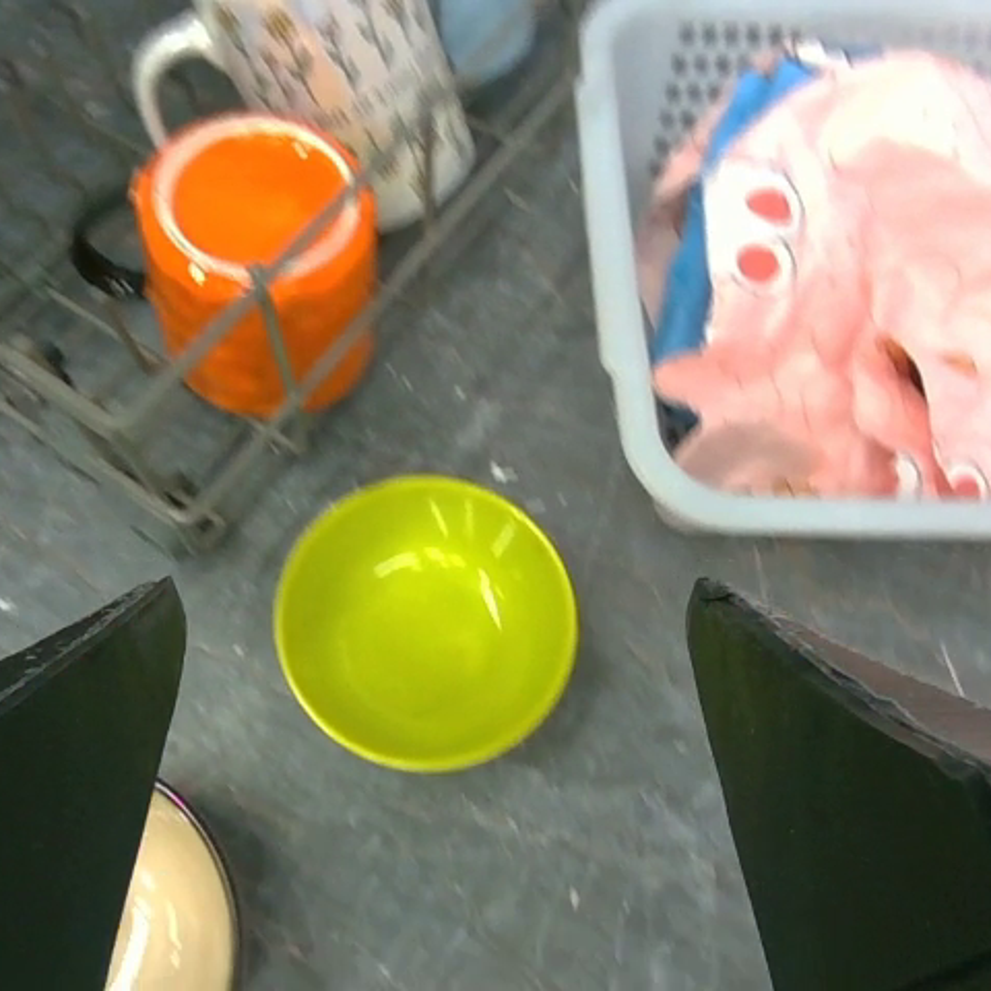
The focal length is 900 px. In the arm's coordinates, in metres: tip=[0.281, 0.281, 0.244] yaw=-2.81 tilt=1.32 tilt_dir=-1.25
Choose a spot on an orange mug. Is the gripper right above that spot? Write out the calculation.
Orange mug: at (250, 174)
Where the gripper would land: (420, 765)
Error right in the picture: about -0.062 m
Error up in the picture: about 0.188 m
Picture right, in the arm's axes = (cos(yaw), sin(yaw)) = (cos(-2.81), sin(-2.81)) = (-0.946, -0.326)
Picture up, in the arm's axes = (-sin(yaw), cos(yaw)) = (0.326, -0.946)
Move = error right * picture right + error up * picture up = -0.062 * (-0.946, -0.326) + 0.188 * (0.326, -0.946) = (0.120, -0.158) m
Target = tip + move = (0.281, 0.281) + (0.120, -0.158) = (0.401, 0.123) m
Length of the move = sqrt(0.120^2 + (-0.158)^2) = 0.198 m
Lined up (within 0.02 m)? 0.198 >= 0.02, so no
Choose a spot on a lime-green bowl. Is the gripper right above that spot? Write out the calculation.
Lime-green bowl: at (426, 597)
Where the gripper would land: (420, 765)
Error right in the picture: about 0.003 m
Error up in the picture: about 0.075 m
Picture right, in the arm's axes = (cos(yaw), sin(yaw)) = (cos(-2.81), sin(-2.81)) = (-0.946, -0.326)
Picture up, in the arm's axes = (-sin(yaw), cos(yaw)) = (0.326, -0.946)
Move = error right * picture right + error up * picture up = 0.003 * (-0.946, -0.326) + 0.075 * (0.326, -0.946) = (0.022, -0.072) m
Target = tip + move = (0.281, 0.281) + (0.022, -0.072) = (0.303, 0.209) m
Length of the move = sqrt(0.022^2 + (-0.072)^2) = 0.075 m
Lined up (within 0.02 m)? 0.075 >= 0.02, so no
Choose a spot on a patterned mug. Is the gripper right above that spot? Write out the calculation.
Patterned mug: at (335, 62)
Where the gripper would land: (420, 765)
Error right in the picture: about -0.035 m
Error up in the picture: about 0.246 m
Picture right, in the arm's axes = (cos(yaw), sin(yaw)) = (cos(-2.81), sin(-2.81)) = (-0.946, -0.326)
Picture up, in the arm's axes = (-sin(yaw), cos(yaw)) = (0.326, -0.946)
Move = error right * picture right + error up * picture up = -0.035 * (-0.946, -0.326) + 0.246 * (0.326, -0.946) = (0.113, -0.221) m
Target = tip + move = (0.281, 0.281) + (0.113, -0.221) = (0.394, 0.060) m
Length of the move = sqrt(0.113^2 + (-0.221)^2) = 0.248 m
Lined up (within 0.02 m)? 0.248 >= 0.02, so no
